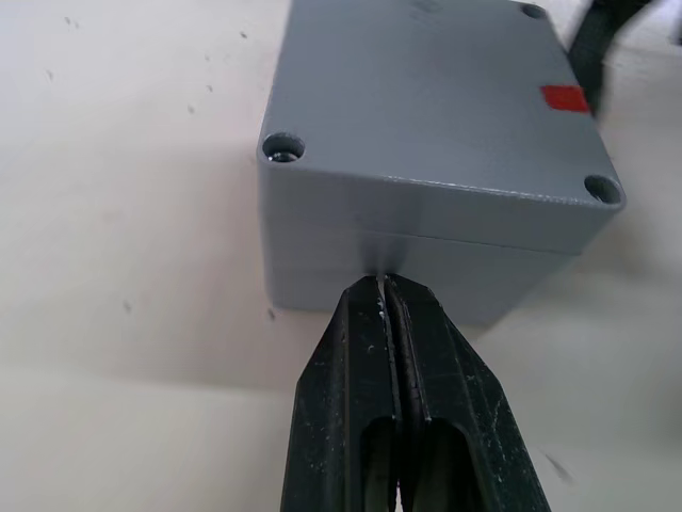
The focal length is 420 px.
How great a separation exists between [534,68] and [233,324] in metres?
0.099

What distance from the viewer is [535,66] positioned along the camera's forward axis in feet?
0.331

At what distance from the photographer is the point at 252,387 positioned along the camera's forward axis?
0.104 metres

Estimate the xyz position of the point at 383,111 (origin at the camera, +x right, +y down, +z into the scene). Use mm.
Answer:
(8, -28, 84)

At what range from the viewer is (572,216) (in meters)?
0.077

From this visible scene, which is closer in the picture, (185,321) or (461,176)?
(461,176)

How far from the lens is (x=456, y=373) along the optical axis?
0.063m

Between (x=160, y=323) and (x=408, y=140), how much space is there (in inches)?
3.08

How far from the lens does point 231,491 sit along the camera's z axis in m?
0.091

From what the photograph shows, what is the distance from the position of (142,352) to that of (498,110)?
0.332ft

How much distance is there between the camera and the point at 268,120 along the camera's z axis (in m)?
0.078

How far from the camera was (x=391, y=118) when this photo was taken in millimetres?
82

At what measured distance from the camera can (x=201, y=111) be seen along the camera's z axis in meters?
0.153

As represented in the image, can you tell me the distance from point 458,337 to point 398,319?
12 millimetres

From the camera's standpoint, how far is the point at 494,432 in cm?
5.7

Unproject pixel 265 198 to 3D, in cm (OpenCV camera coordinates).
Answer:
(-1.4, -1.0, 7.9)

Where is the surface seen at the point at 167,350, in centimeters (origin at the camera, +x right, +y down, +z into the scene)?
(-4.4, 2.5, 10.6)

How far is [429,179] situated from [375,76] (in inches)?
1.25

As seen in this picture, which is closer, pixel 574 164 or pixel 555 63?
pixel 574 164

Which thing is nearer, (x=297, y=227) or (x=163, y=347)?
(x=297, y=227)
